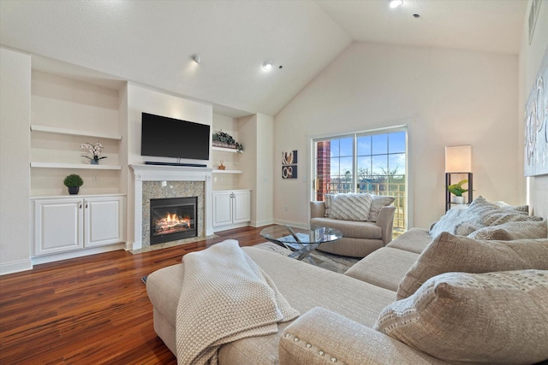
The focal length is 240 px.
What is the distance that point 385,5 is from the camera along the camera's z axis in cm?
297

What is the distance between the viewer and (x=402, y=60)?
3.88 m

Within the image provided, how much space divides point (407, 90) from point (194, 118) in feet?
11.8

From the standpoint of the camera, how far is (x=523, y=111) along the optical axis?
8.61 ft

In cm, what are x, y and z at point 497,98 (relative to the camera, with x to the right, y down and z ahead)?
(289, -108, 310)

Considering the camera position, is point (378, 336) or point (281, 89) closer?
point (378, 336)

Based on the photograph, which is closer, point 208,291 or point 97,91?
point 208,291

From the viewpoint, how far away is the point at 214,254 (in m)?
1.57

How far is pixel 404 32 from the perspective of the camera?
135 inches

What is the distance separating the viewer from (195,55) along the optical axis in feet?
11.7

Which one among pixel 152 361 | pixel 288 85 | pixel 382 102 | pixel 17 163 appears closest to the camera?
pixel 152 361

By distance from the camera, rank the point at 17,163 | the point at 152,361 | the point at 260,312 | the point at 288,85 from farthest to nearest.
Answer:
the point at 288,85, the point at 17,163, the point at 152,361, the point at 260,312

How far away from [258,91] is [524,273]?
183 inches

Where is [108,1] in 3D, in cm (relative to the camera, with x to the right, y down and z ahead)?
(-183, -200, 265)

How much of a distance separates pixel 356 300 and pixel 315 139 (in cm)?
419

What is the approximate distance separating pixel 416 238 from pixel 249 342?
2141 millimetres

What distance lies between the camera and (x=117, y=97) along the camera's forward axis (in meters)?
3.94

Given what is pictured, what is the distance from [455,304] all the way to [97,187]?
447 cm

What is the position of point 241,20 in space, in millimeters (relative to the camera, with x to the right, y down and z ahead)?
(-460, -2259, 3354)

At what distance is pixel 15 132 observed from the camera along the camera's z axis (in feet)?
8.92

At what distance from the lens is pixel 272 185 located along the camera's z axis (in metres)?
5.69

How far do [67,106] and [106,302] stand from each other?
118 inches

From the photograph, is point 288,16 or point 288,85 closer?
point 288,16
